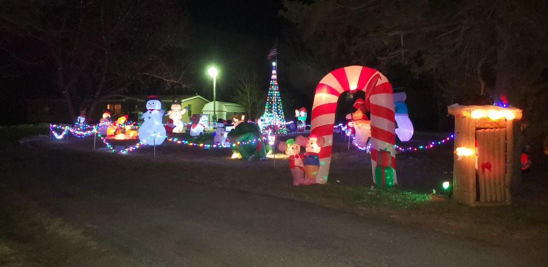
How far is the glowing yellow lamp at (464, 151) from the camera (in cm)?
801.6
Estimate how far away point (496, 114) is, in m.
7.773
